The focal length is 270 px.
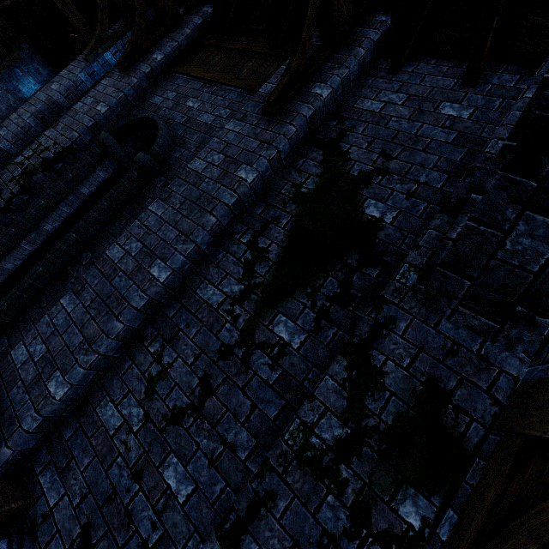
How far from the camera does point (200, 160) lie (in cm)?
355

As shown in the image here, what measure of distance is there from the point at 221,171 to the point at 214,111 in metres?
1.81

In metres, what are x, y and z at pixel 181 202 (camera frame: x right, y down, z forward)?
(-1.13, -0.88, 3.33)

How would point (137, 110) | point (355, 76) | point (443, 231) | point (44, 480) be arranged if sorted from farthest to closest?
point (137, 110)
point (355, 76)
point (44, 480)
point (443, 231)

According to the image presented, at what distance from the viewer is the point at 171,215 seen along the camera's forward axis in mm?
3273

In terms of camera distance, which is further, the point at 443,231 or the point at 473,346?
the point at 443,231

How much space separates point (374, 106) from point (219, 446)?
414 cm

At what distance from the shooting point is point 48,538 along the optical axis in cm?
242

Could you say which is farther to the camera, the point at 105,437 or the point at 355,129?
the point at 355,129

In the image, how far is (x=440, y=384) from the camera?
1.83 metres

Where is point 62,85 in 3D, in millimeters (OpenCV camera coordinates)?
(-4668, -4159, 6035)

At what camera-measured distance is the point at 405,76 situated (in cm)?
354

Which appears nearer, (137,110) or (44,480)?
(44,480)

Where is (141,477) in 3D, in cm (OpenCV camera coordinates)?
(-116, 178, 241)

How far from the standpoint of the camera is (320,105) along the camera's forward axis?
136 inches

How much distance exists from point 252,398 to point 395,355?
1.26m

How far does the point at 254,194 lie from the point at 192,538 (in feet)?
10.8

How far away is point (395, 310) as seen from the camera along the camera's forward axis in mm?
2109

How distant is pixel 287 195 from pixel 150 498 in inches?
127

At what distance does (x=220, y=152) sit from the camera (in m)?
3.51

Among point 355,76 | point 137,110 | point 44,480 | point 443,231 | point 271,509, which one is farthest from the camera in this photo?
point 137,110

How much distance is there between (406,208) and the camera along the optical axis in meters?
2.76

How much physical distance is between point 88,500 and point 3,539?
81 centimetres
